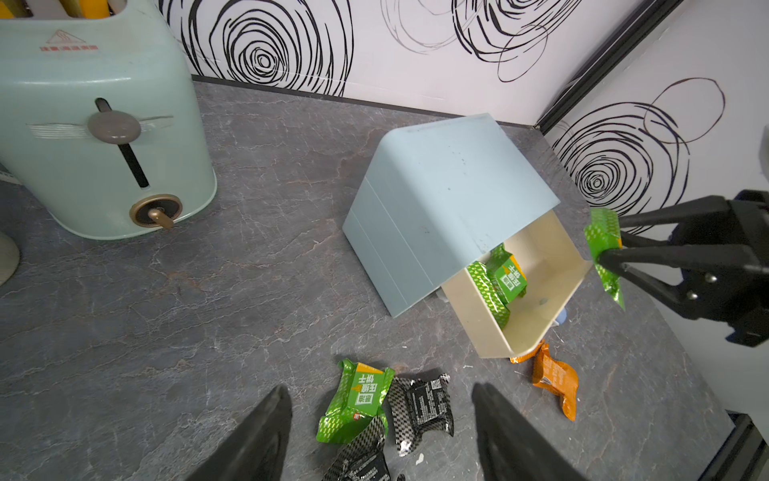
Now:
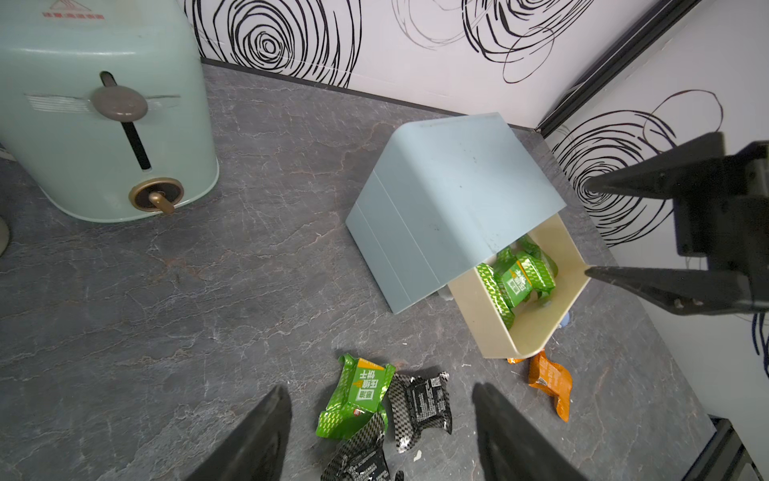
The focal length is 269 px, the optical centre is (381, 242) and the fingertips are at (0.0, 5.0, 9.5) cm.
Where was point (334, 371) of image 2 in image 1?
[334, 376]
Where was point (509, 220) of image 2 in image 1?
[500, 219]
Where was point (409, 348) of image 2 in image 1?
[409, 351]
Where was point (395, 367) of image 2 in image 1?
[394, 371]
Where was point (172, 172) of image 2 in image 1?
[170, 189]
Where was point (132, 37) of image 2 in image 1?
[124, 63]
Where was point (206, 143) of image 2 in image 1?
[201, 159]
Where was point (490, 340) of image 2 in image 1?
[485, 339]
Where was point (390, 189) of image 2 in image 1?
[381, 194]
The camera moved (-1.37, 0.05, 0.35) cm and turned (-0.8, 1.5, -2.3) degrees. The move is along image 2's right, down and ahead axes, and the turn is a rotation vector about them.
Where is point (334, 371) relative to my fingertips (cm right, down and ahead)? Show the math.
Same point in image 1: (334, 376)
Lens distortion: small
With the camera's turn undone = (334, 376) rotated by (0.8, -1.5, 2.3) degrees = (322, 370)
Parallax in x = 322 - 334 = -12 px
Pixels from centre = 322 - 381 = -59 px
Depth = (focal length * move right - pixels from centre * move ahead) / parallax = (269 * (-1.37) - (-59) * 0.35) / (-12) = (-368.53 - (-20.65)) / (-12) = -347.88 / (-12) = 29.0 cm
Right of the camera: about -5.1 cm
Down from the camera: about 13.0 cm
From the fingertips = (right, down, depth) - fingertips = (-5.1, 13.0, 29.0) - (0.0, 5.0, 9.5) = (-5.1, 8.0, 19.5) cm
Would the fingertips close on that exact spot? no
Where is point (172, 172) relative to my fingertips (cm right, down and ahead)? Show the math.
Same point in image 1: (170, 189)
Lens distortion: small
With the camera's turn undone = (170, 189) rotated by (0.8, -1.5, 2.3) degrees = (160, 175)
Parallax in x = 160 - 172 = -12 px
Pixels from centre = 160 - 381 = -221 px
Depth = (focal length * move right - pixels from centre * move ahead) / parallax = (269 * (-1.37) - (-221) * 0.35) / (-12) = (-368.53 - (-77.35)) / (-12) = -291.18 / (-12) = 24.3 cm
Right of the camera: about -18.9 cm
Down from the camera: about -5.9 cm
From the fingertips = (right, down, depth) - fingertips = (-18.9, -5.9, 24.3) - (0.0, 5.0, 9.5) = (-18.9, -10.9, 14.8) cm
Would the fingertips close on that exact spot? no
